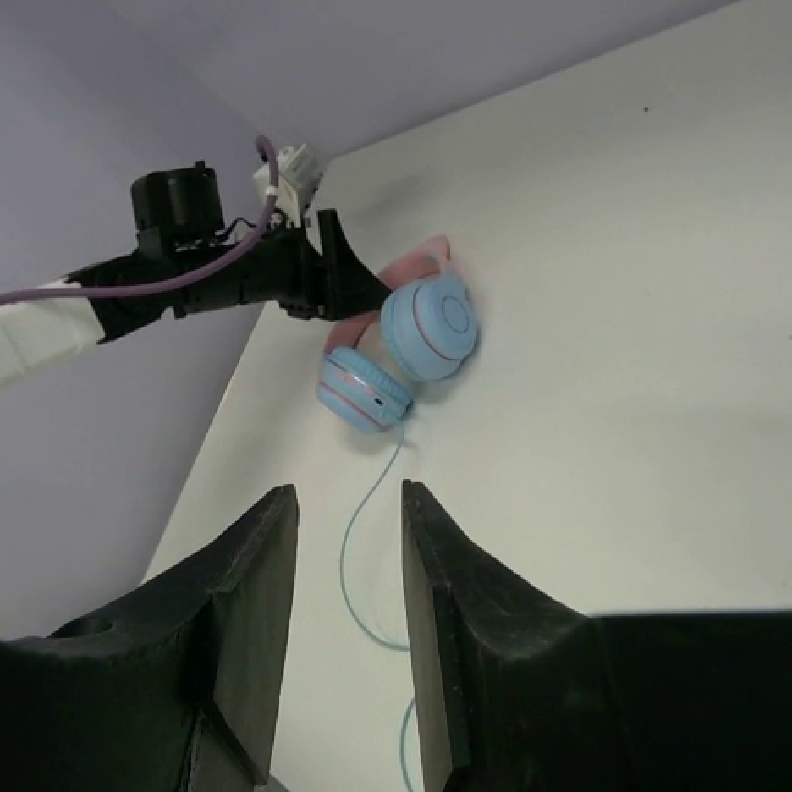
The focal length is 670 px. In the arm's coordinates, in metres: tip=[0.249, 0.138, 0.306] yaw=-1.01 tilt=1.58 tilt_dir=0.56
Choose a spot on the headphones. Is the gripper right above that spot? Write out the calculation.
Headphones: pixel (427, 319)
Spot straight below the gripper: (779, 740)
Error right in the image ≈ -0.123 m
Error up in the image ≈ 0.318 m
Image right, in the arm's axes = (cos(yaw), sin(yaw)) = (cos(-1.01), sin(-1.01)) = (0.532, -0.847)
Image up, in the arm's axes = (-sin(yaw), cos(yaw)) = (0.847, 0.532)
Move = error right * image right + error up * image up = -0.123 * (0.532, -0.847) + 0.318 * (0.847, 0.532) = (0.204, 0.273) m
Goal = tip + move = (0.249, 0.138) + (0.204, 0.273) = (0.453, 0.411) m
Length of the move = sqrt(0.204^2 + 0.273^2) = 0.341 m
Lined up (within 0.02 m)? 0.341 >= 0.02, so no
